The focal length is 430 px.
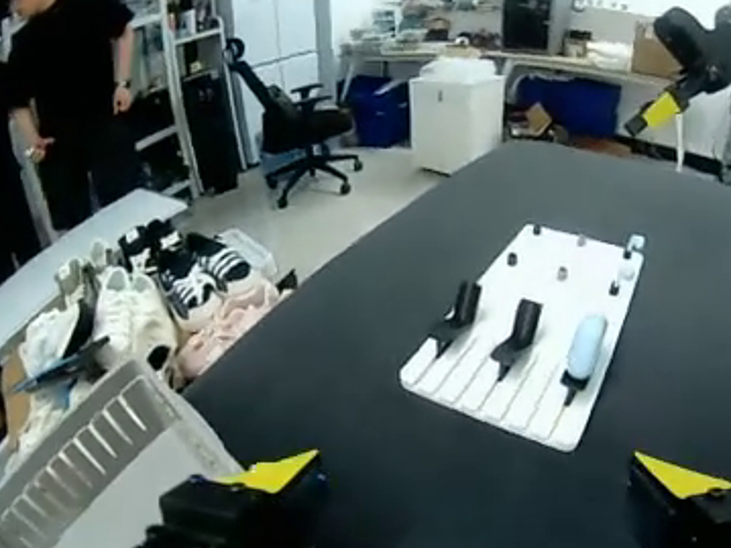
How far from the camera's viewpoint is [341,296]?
482 millimetres

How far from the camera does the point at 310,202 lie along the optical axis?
104.19 inches

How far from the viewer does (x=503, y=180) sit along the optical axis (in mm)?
685

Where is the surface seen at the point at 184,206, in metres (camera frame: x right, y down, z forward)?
(-0.647, -0.235, 1.406)

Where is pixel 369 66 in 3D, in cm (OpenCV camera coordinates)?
(-5.8, -188.8, 363.1)

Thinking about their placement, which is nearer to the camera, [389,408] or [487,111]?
[389,408]

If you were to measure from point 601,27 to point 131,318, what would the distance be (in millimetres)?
3173

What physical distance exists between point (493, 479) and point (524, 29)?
2.935m

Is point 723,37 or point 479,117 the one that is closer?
point 723,37

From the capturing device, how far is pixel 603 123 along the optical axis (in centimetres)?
249.8

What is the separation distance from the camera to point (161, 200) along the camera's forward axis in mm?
1523

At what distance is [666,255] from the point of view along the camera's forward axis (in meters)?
0.445

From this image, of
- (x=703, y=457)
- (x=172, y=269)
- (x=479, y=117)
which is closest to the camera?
(x=703, y=457)

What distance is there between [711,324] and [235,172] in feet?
10.728

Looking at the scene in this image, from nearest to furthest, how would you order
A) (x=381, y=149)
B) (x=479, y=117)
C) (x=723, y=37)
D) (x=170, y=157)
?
(x=723, y=37)
(x=479, y=117)
(x=170, y=157)
(x=381, y=149)

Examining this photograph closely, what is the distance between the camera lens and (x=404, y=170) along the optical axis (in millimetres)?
2862

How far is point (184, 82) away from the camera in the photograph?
2.742 m

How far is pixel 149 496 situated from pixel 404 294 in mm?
333

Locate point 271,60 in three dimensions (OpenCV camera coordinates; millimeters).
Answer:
(-852, -1704, 3146)

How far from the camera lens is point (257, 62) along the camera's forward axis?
3054 mm

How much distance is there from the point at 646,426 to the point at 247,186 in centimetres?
314.6

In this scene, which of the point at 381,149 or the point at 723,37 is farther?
the point at 381,149

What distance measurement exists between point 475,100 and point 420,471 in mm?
2308
